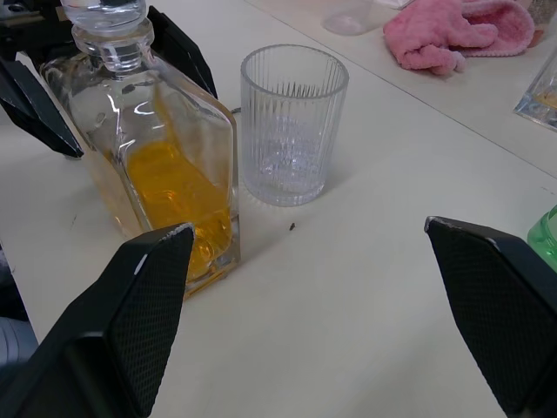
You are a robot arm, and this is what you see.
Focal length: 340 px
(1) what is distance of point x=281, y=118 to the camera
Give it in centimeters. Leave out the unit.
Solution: 20.7
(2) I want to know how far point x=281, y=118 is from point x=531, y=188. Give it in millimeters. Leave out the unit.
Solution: 236
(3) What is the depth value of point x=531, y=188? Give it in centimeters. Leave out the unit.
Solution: 29.3
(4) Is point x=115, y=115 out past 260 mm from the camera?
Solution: no
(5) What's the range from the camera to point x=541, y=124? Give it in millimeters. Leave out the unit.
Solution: 357
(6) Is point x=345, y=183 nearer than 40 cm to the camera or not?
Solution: yes
